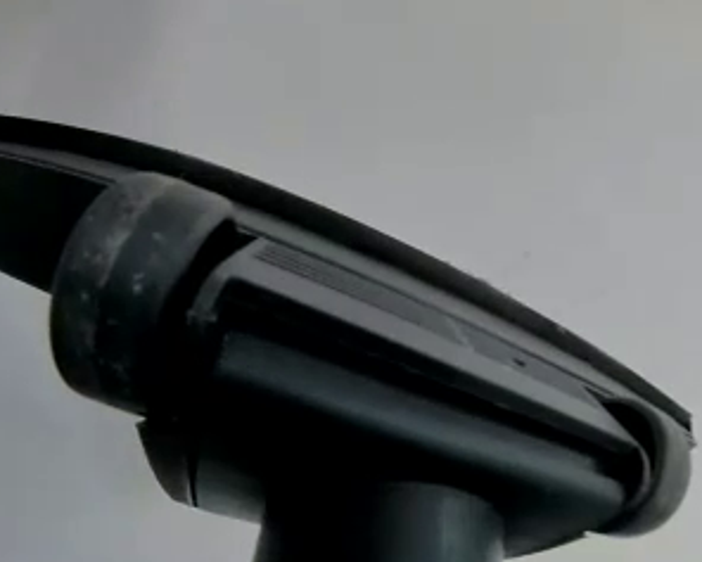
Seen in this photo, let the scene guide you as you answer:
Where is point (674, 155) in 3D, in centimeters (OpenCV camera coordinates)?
(39.1, -18.9, 36.4)

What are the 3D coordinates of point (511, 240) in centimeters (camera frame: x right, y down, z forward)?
(16.3, -4.8, 36.0)

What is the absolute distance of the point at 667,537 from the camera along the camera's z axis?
0.35 m

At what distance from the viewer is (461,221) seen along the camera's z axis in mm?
361

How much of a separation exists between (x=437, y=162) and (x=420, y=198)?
4.1 centimetres

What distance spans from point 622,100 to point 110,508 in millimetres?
726

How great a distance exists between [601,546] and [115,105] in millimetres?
859

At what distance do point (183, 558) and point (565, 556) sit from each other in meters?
0.50

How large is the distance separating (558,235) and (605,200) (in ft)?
0.26

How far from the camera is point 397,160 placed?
14.39 inches

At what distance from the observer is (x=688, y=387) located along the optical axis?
35.0cm

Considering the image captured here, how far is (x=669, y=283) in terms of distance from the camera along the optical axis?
35.3 cm

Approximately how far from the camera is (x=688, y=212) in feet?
1.18

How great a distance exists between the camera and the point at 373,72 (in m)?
0.37

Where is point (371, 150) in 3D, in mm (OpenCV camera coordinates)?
(19, -130, 367)

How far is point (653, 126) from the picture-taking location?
36.7 cm

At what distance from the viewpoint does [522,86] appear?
36.9 cm
